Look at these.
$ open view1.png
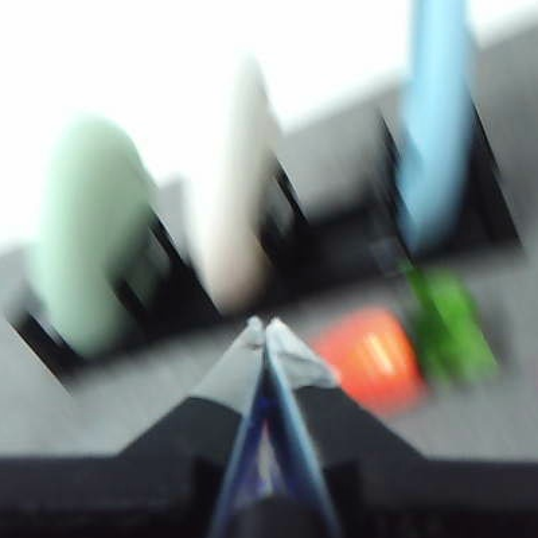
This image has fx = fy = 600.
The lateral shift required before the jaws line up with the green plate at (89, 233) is 13 centimetres left.
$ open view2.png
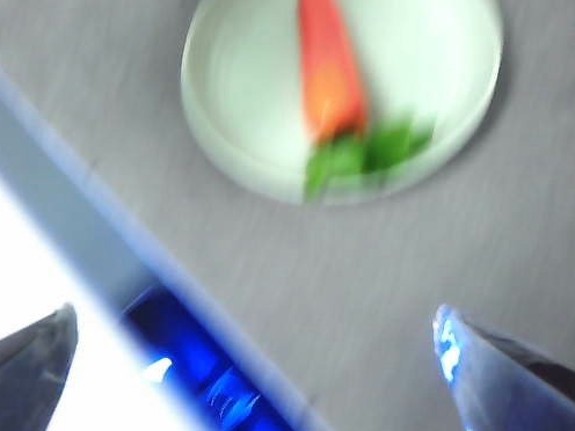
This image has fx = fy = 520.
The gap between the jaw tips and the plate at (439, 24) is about 28 centimetres.
